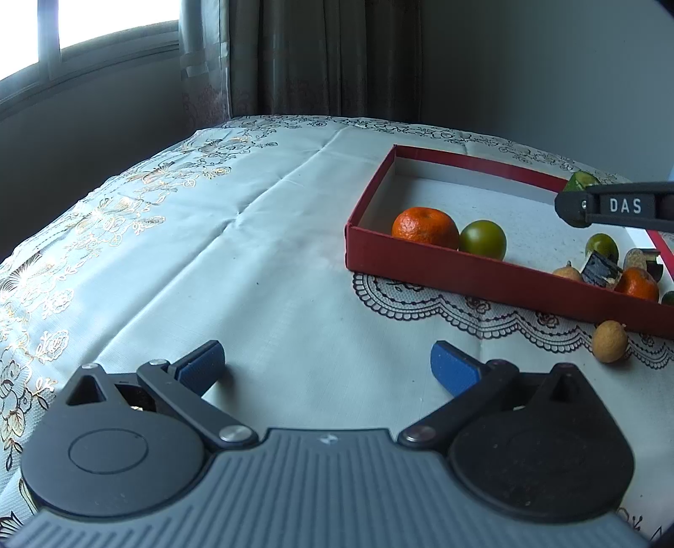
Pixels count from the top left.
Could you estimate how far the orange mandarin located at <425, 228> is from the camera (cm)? 18.9cm.
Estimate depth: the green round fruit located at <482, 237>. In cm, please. 18.8cm.
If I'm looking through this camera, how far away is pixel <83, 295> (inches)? 7.4in.
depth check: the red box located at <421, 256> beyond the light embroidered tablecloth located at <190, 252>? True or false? False.
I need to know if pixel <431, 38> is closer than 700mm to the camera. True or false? False.
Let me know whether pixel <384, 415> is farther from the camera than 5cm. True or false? True.
